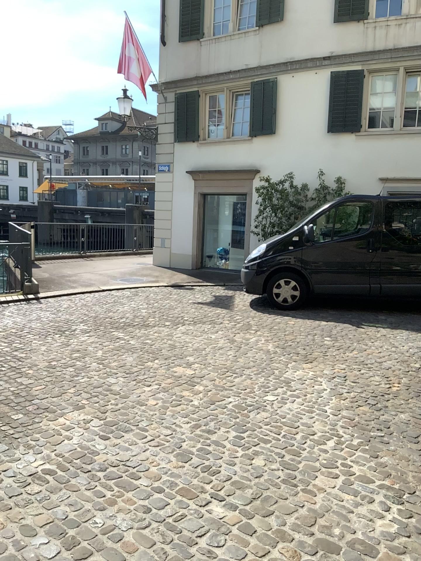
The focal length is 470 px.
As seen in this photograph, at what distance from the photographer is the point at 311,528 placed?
2.26 metres

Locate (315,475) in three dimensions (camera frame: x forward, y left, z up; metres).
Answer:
(2.72, -0.60, -1.14)

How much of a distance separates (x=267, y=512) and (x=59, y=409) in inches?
73.4

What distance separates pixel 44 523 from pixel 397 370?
3.60 meters

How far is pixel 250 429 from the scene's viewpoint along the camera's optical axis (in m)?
3.30

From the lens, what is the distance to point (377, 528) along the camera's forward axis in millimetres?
2258

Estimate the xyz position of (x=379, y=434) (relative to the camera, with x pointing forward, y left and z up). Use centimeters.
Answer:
(331, -118, -109)

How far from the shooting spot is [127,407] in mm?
3631

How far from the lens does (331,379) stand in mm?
4367

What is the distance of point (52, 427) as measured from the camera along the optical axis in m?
3.27

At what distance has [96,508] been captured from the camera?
2377mm

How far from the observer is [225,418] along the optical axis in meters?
3.47

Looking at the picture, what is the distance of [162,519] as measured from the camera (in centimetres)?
230

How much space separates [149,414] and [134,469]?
783 millimetres

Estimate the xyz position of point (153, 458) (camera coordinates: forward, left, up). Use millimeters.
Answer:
(2889, 356, -1101)
